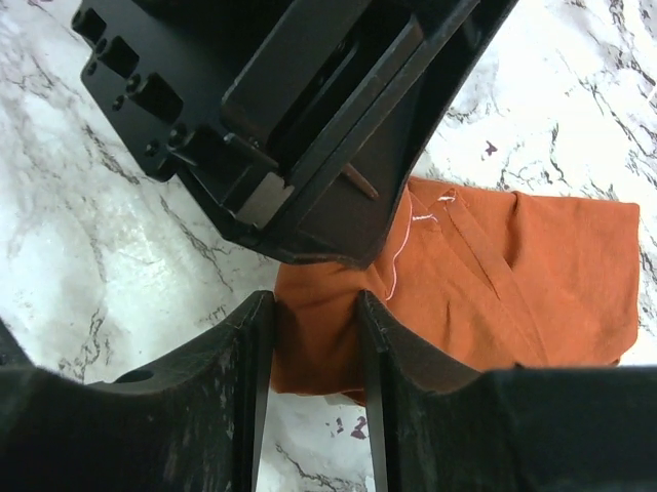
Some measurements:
[request] Depth estimate for point [181, 299], please.
[reply] 16.4 cm, roughly.
[request] the depth at point [231, 262]?
[reply] The camera is 16.6 cm from point [231, 262].
[request] Point [347, 194] nearer to the lens than point [363, 103]?
[reply] No.
[request] distance camera point [402, 452]
[reply] Point [402, 452] sits about 6.2 cm away.
